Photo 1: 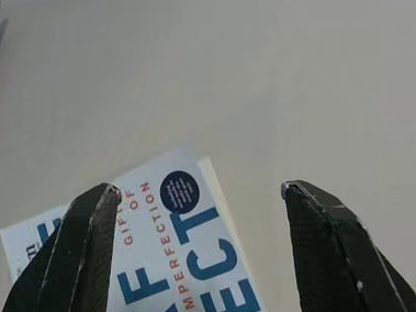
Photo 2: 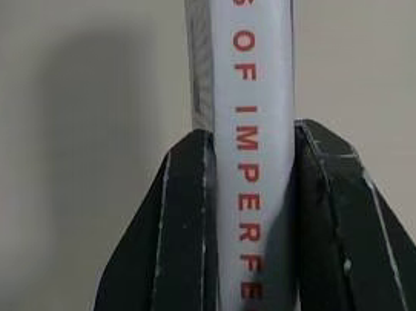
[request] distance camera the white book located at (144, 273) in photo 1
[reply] 35.7cm
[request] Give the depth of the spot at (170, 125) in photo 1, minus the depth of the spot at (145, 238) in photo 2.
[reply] 37.7cm
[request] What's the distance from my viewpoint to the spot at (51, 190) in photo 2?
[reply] 41.2cm
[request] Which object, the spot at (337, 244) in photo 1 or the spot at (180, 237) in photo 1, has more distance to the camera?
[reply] the spot at (180, 237) in photo 1
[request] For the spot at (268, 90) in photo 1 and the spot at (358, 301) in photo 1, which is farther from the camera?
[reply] the spot at (268, 90) in photo 1
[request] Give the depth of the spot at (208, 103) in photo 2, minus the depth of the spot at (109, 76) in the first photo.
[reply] -42.3cm
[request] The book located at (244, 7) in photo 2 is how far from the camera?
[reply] 9.0cm
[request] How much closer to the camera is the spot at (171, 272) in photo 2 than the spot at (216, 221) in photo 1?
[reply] 27.7cm
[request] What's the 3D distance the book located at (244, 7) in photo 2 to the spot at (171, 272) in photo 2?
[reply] 4.0cm
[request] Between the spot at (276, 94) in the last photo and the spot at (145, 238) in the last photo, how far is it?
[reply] 2.9cm
